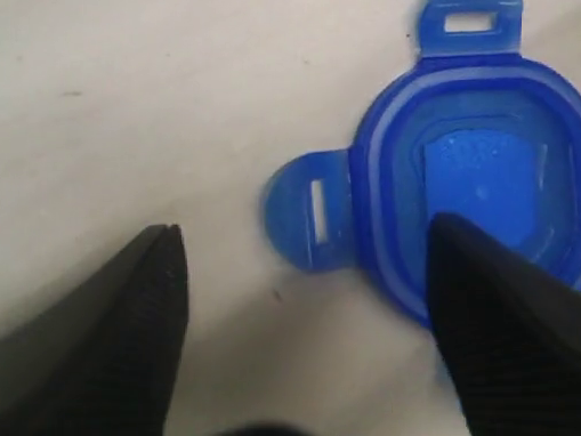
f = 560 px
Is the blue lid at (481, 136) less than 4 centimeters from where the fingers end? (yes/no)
No.
